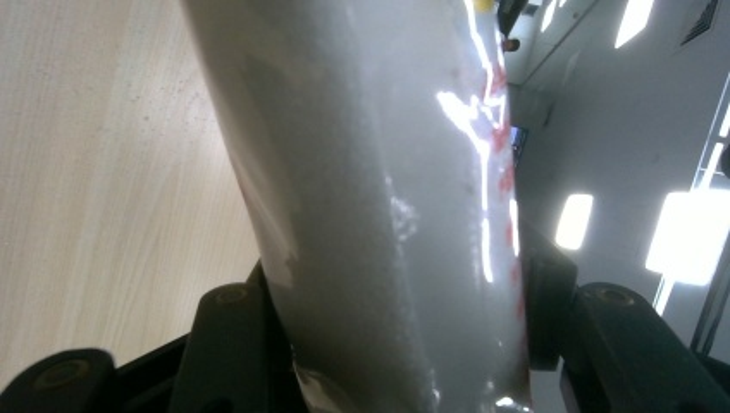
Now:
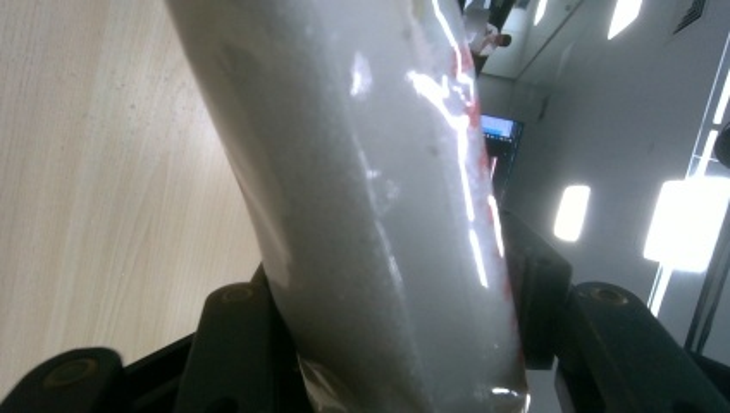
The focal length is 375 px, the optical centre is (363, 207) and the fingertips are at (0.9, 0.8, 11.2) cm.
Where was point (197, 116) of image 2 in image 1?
[208, 125]
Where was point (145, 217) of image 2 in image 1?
[155, 228]
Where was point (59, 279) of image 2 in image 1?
[69, 291]
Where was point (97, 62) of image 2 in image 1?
[113, 75]
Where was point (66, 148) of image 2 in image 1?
[80, 162]
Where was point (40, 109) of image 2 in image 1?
[57, 123]
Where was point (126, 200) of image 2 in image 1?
[137, 211]
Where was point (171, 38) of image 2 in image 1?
[186, 49]
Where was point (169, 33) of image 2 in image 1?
[185, 44]
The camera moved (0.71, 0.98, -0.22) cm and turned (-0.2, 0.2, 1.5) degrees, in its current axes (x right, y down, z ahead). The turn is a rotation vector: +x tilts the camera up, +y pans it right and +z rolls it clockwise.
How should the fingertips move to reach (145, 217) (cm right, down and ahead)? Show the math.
Match in image 1: (155, 228)
Lens distortion: small
Corrected for the turn = (155, 228) rotated by (0.2, -0.2, -1.5) degrees = (154, 232)
Disparity in y = 232 - 217 = 15 px
Pixels from centre = 232 - 207 = 25 px
Depth = (focal length * move down - pixels from centre * move ahead) / disparity = (375 * 0.98 - 25 * (-0.22)) / 15 = (367.5 - (-5.5)) / 15 = 373 / 15 = 24.9 cm
Right of the camera = (x - centre x) * depth / focal length = (145 - 363) * 24.9 / 375 = -14.5 cm
Down from the camera = (y - centre y) * depth / focal length = (217 - 207) * 24.9 / 375 = 0.7 cm
Offset = (right, down, depth) - fingertips = (-14.5, 0.7, 24.9) - (0.9, 0.8, 11.2) = (-15.4, -0.1, 13.7) cm
If I closed now, would that point be between the fingertips? no
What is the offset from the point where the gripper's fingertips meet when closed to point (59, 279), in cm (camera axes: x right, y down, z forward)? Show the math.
Match in image 1: (69, 291)
Lens distortion: small
Corrected for the turn = (69, 291) rotated by (0.2, -0.2, -1.5) degrees = (69, 298)
Disparity in y = 298 - 279 = 19 px
Pixels from centre = 298 - 207 = 91 px
Depth = (focal length * move down - pixels from centre * move ahead) / disparity = (375 * 0.98 - 91 * (-0.22)) / 19 = (367.5 - (-20.02)) / 19 = 387.52 / 19 = 20.4 cm
Right of the camera: about -16.8 cm
Down from the camera: about 3.9 cm
Offset = (right, down, depth) - fingertips = (-16.8, 3.9, 20.4) - (0.9, 0.8, 11.2) = (-17.7, 3.1, 9.2) cm
If I closed now, would that point be between the fingertips? no
